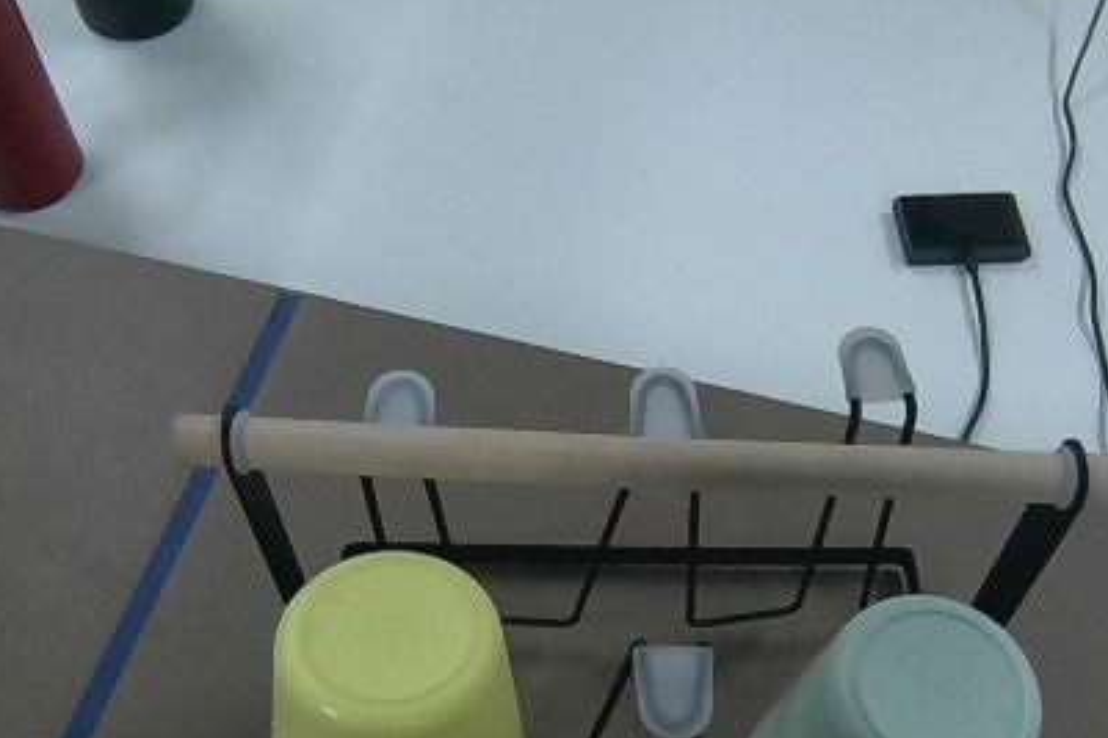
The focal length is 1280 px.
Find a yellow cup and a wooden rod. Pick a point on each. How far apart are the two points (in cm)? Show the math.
Yellow cup: at (399, 731), depth ≈ 31.8 cm
Wooden rod: at (274, 446), depth ≈ 33.1 cm
Difference across the image ≈ 8.0 cm
Depth difference = 33.1 − 31.8 = 1.3 cm
Straight-line distance = √(difference across the image² + depth difference²) = √(8.0² + 1.3²) = 8.1 cm
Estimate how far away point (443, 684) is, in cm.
31.9
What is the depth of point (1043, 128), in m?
0.808
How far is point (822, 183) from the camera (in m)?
0.773
